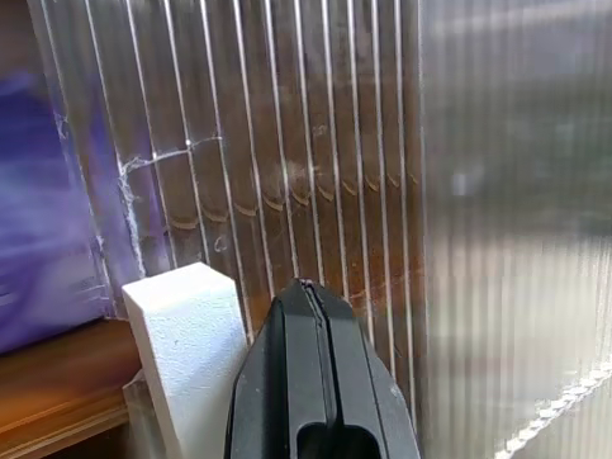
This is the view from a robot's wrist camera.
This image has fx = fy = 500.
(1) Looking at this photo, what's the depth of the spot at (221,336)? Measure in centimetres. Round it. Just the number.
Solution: 9
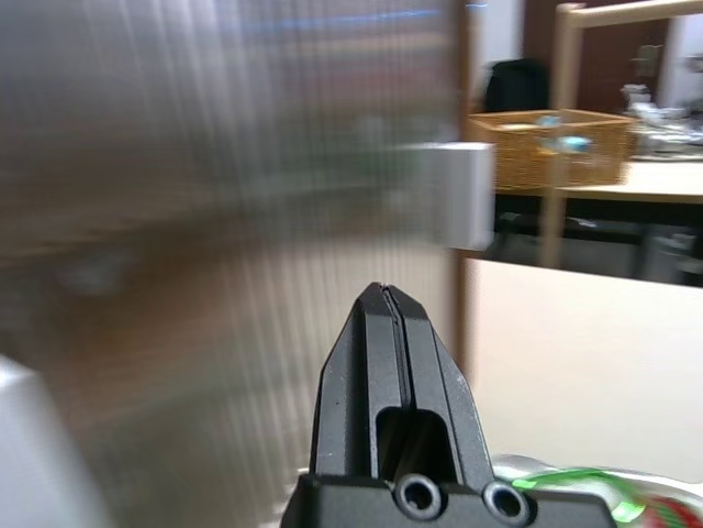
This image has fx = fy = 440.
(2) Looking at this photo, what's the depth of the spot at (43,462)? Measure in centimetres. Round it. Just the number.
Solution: 10
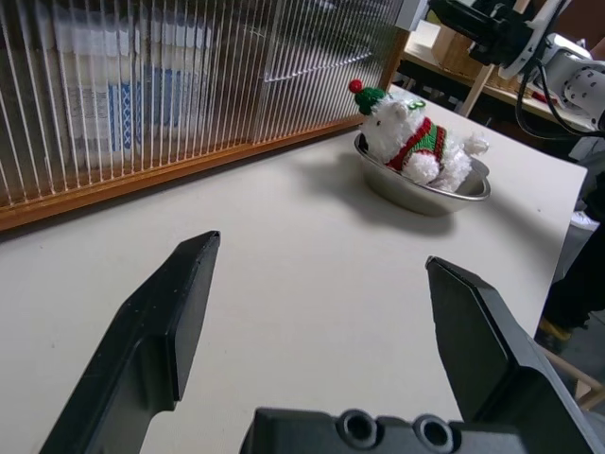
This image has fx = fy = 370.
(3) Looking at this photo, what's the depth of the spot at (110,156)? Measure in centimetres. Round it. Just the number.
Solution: 25
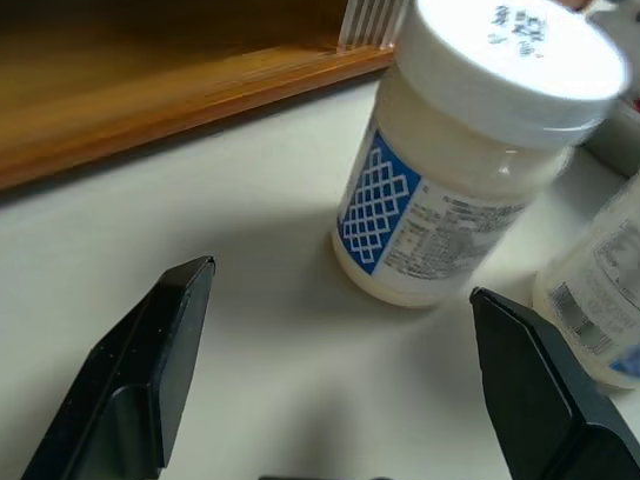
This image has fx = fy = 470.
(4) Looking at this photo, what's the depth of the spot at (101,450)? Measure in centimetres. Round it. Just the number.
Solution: 6
